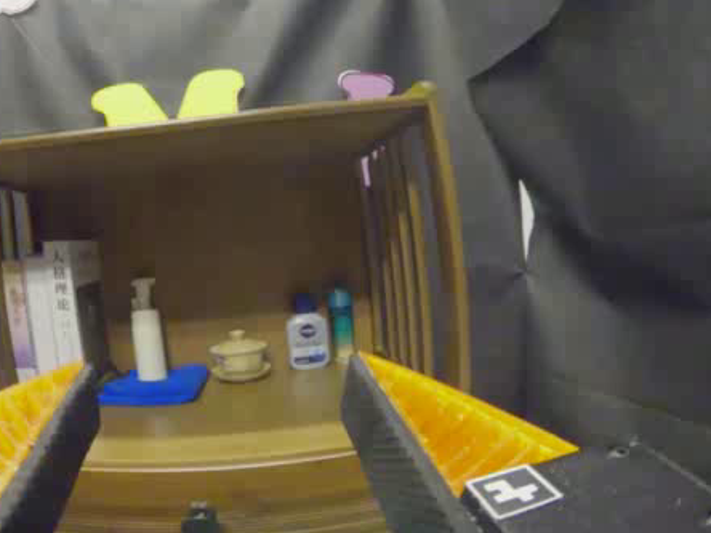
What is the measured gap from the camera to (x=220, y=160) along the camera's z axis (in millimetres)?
643

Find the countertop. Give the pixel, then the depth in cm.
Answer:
(221, 432), 55.7 cm

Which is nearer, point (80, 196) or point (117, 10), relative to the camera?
point (80, 196)

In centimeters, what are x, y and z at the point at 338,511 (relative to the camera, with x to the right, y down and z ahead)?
(0.4, 33.6, 54.6)

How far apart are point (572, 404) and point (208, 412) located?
2.477 ft

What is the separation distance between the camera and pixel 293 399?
0.666m

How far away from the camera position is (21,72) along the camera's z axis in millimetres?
923

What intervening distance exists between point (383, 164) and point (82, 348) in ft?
1.595

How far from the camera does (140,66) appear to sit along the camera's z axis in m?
1.041

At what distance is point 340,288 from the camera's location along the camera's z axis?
80.8 centimetres

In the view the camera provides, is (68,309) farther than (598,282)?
No

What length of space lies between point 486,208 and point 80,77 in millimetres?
1034

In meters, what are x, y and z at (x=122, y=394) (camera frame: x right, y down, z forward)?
(-0.298, 0.214, 0.633)

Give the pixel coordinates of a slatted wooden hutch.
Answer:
(183, 144)

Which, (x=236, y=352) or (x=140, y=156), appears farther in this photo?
(x=236, y=352)

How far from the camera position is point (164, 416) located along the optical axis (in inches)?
23.67

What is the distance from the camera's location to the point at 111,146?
467 mm

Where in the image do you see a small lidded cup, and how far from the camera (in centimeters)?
(237, 357), 72.7 centimeters

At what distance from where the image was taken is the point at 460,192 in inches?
48.51

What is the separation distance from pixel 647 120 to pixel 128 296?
90.1 centimetres

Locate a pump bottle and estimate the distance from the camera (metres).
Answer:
(148, 330), 0.723 metres
